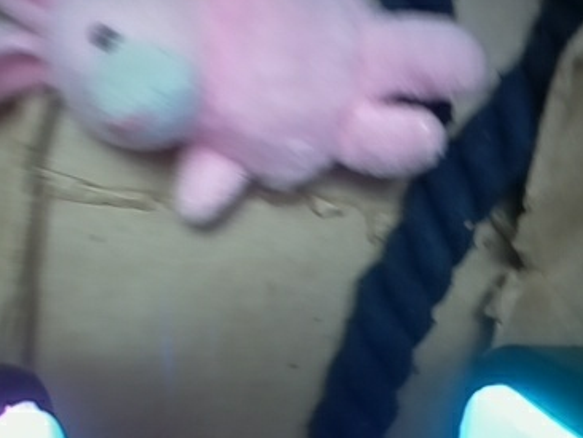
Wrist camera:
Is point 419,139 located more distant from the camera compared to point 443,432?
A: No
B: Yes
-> A: No
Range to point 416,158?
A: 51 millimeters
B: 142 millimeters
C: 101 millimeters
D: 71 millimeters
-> C: 101 millimeters
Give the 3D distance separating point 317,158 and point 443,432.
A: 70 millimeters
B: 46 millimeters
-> A: 70 millimeters
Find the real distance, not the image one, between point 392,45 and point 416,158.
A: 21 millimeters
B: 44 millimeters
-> A: 21 millimeters
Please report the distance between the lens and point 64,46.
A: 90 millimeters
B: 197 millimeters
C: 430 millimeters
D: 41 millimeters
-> A: 90 millimeters
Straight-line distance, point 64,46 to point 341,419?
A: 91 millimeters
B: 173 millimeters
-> A: 91 millimeters
